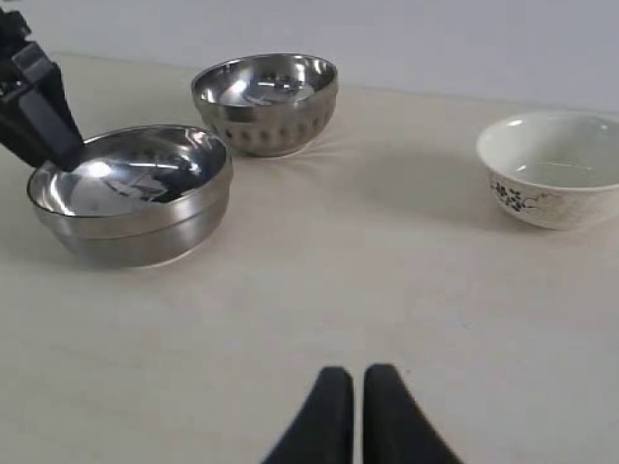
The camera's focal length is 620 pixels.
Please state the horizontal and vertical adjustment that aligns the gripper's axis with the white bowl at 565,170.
17.2 cm to the right, then 5.2 cm down
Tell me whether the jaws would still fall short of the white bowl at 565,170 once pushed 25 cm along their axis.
Yes
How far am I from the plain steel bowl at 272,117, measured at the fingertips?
~44.6 cm
